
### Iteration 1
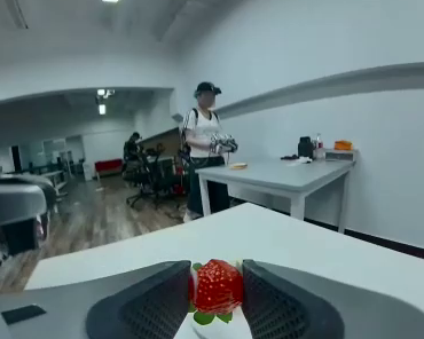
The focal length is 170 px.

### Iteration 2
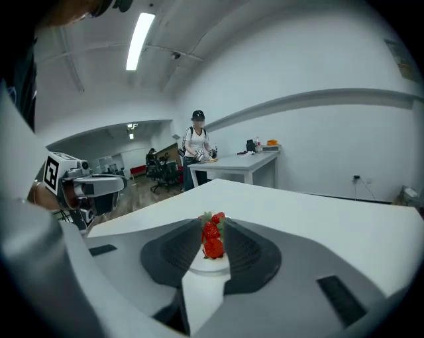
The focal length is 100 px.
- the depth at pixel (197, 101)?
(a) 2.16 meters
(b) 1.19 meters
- a
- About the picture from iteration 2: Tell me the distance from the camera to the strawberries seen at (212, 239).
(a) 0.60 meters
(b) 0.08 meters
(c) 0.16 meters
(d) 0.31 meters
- c
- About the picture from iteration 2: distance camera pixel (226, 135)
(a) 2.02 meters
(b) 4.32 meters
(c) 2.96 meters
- a
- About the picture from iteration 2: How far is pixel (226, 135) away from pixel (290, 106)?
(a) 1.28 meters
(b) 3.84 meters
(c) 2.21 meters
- a
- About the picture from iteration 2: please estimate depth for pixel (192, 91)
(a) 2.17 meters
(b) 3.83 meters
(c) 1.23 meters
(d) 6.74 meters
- a
